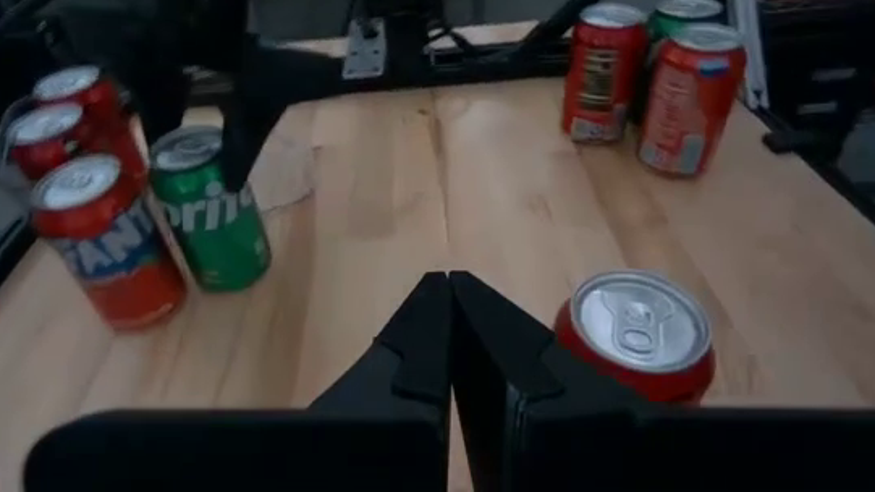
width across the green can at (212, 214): 6.0cm
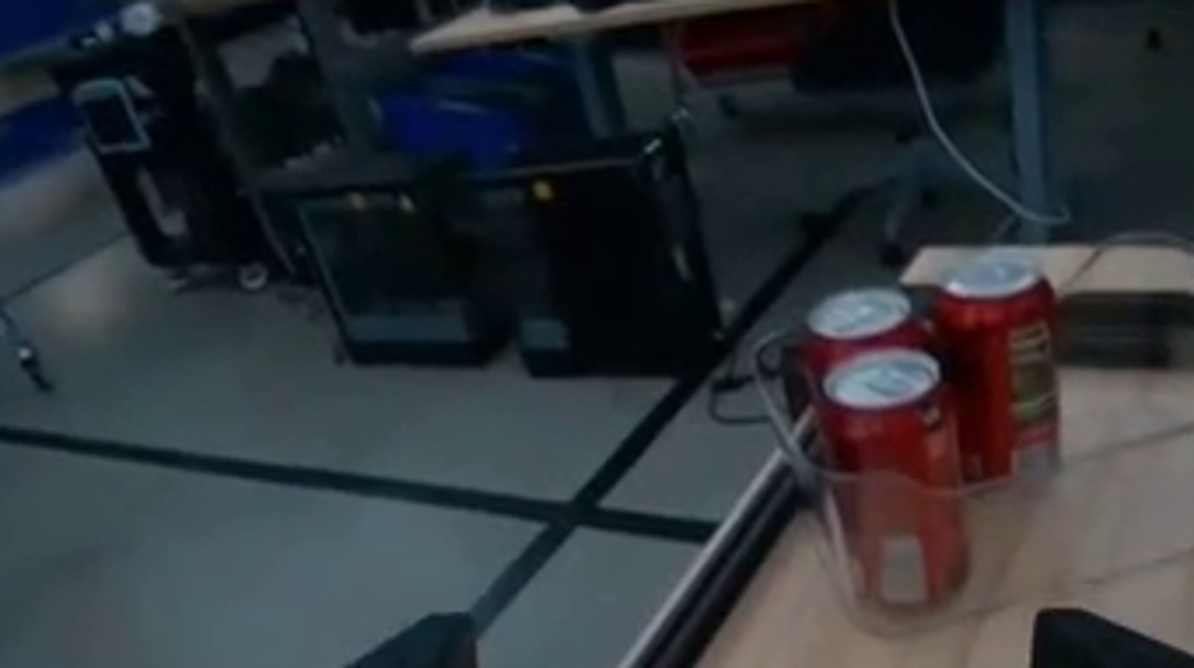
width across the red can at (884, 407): 5.9cm
